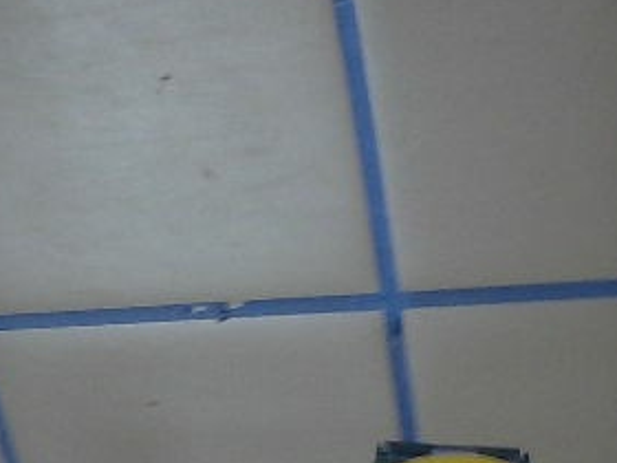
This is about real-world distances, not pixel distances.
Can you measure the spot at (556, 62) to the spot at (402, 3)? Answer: 74 mm
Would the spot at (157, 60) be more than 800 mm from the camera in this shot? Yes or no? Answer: no
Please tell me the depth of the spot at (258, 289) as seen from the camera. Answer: 540 mm
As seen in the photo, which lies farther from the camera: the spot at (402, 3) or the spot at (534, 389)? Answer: the spot at (534, 389)
